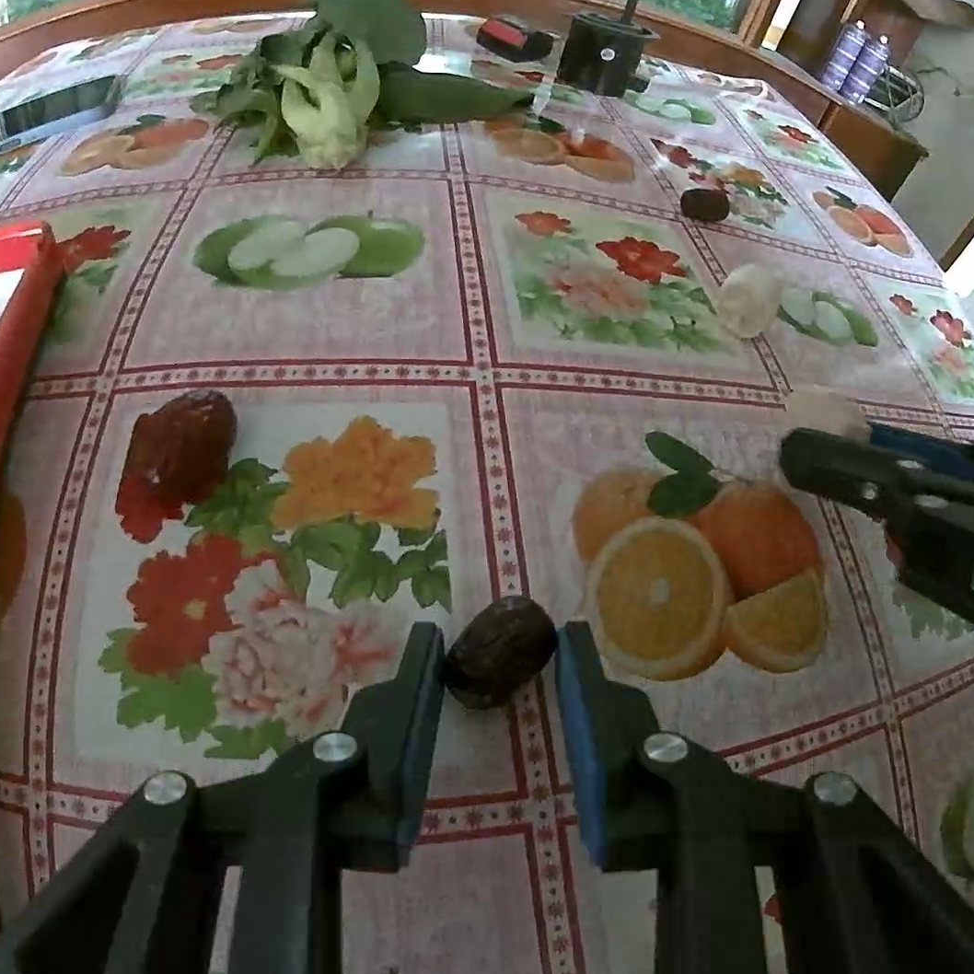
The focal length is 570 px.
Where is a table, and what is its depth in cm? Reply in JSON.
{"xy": [469, 357], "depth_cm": 17.5}
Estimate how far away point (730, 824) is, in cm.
6.1
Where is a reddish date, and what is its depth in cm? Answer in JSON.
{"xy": [179, 445], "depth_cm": 12.4}
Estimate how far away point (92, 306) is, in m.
0.16
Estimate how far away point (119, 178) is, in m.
0.20
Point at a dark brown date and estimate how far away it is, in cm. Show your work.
Position in the image: (501, 652)
Opposite edges: (454, 697), (543, 608)
Size in the image = sqrt((543 - 454)**2 + (697 - 608)**2) = 126 px
Real size ~ 2.7 cm
Depth = focal length * real size / size in the image = 570 * 2.7 / 126 = 12.2 cm
